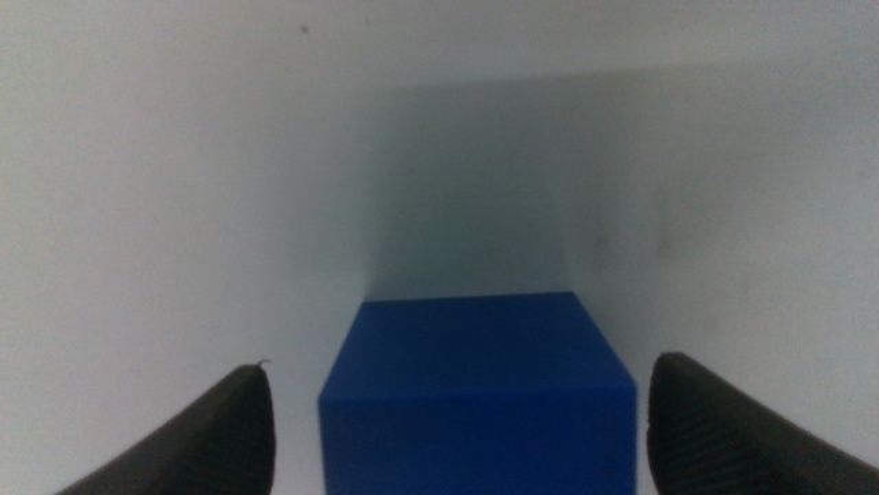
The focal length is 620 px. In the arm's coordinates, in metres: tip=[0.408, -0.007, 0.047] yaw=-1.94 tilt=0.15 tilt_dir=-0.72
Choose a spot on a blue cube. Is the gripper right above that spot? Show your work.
Blue cube: pixel (477, 396)
Going straight down, the gripper lands at: (459, 409)
Error right in the picture: about 0.003 m
Error up in the picture: about 0.009 m
Picture right, in the arm's axes = (cos(yaw), sin(yaw)) = (cos(-1.94), sin(-1.94)) = (-0.361, -0.933)
Picture up, in the arm's axes = (-sin(yaw), cos(yaw)) = (0.933, -0.361)
Move = error right * picture right + error up * picture up = 0.003 * (-0.361, -0.933) + 0.009 * (0.933, -0.361) = (0.007, -0.006) m
Goal = tip + move = (0.408, -0.007) + (0.007, -0.006) = (0.415, -0.013) m
Distance to move = sqrt(0.007^2 + (-0.006)^2) = 0.009 m
Lined up (within 0.02 m)? 0.009 < 0.02, so yes
